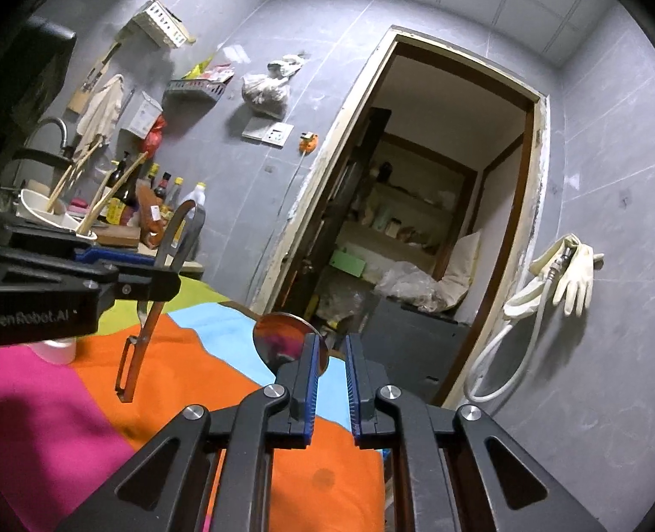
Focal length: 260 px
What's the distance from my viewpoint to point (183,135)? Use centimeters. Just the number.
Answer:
85.6
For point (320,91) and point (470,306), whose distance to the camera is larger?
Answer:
point (470,306)
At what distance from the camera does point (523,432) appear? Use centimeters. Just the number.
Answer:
43.8
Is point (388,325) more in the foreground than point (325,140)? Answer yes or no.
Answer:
no
